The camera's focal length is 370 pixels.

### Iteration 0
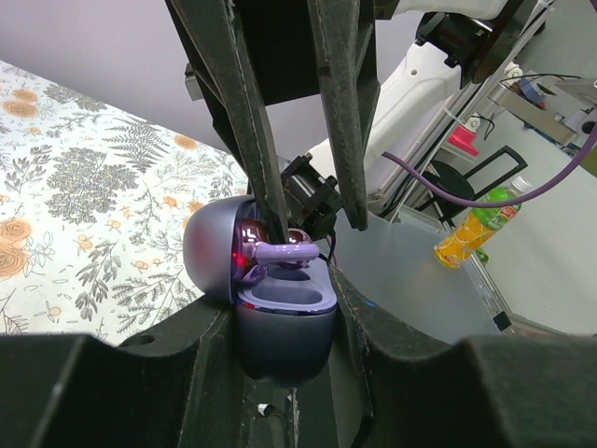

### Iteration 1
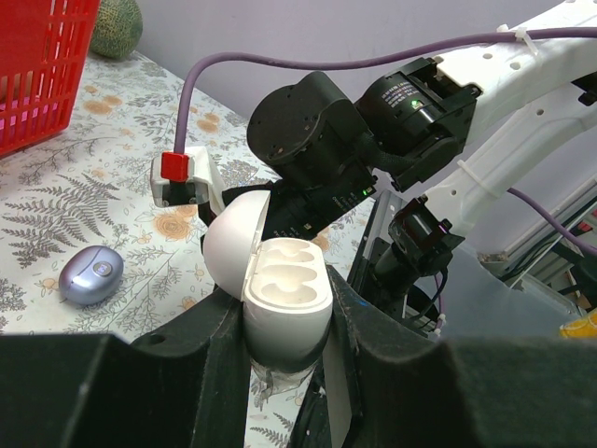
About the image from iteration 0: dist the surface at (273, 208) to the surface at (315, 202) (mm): 328
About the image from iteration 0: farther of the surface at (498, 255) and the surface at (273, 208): surface at (498, 255)
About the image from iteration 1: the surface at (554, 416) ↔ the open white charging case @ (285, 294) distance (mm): 70
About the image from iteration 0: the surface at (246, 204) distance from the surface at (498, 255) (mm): 2708
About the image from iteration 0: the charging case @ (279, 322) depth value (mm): 88
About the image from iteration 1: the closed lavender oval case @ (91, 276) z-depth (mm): 337
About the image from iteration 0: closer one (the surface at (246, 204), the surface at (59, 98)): surface at (246, 204)
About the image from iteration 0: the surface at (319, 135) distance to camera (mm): 741
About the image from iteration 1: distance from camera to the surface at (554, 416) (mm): 29
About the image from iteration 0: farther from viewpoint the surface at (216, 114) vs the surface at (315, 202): surface at (315, 202)
